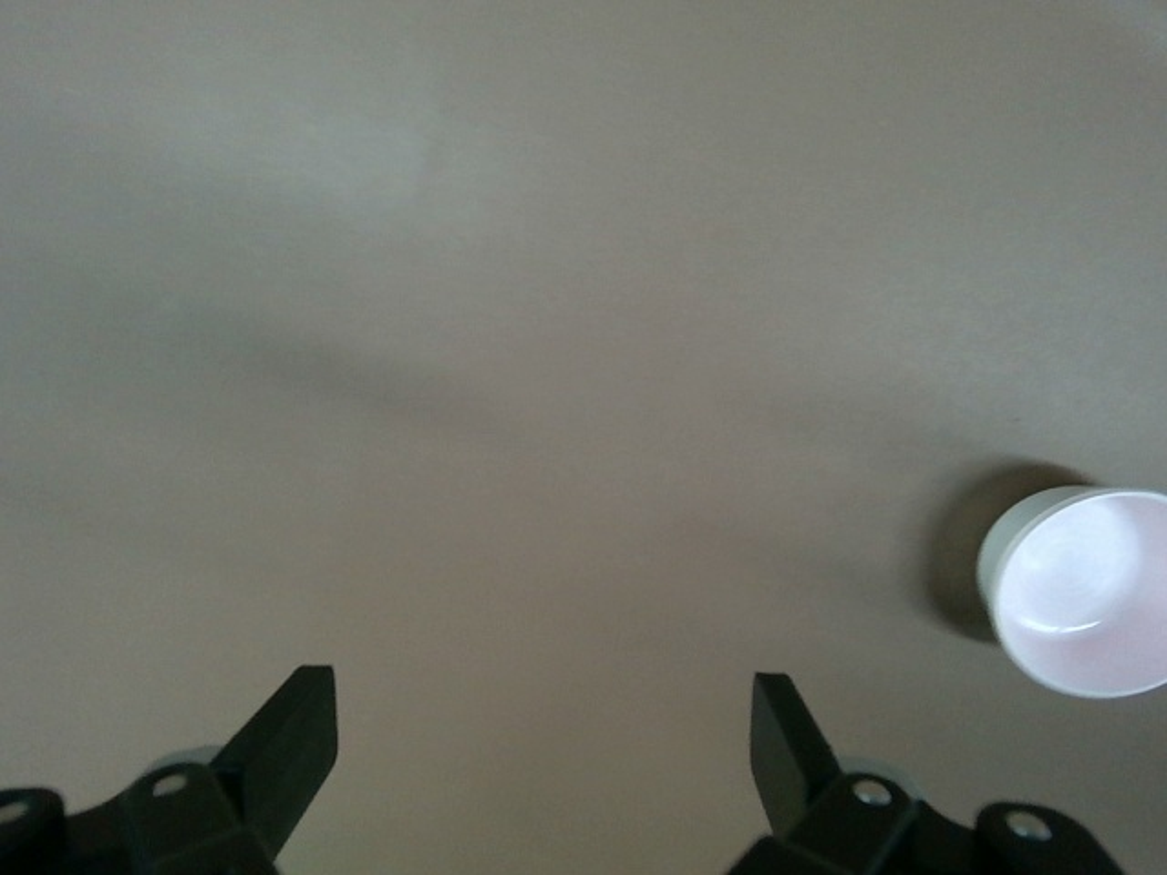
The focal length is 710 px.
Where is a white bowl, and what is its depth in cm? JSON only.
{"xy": [1085, 591], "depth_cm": 41.1}
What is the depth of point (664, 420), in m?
0.429
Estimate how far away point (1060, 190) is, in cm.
37.9
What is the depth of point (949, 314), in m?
0.399
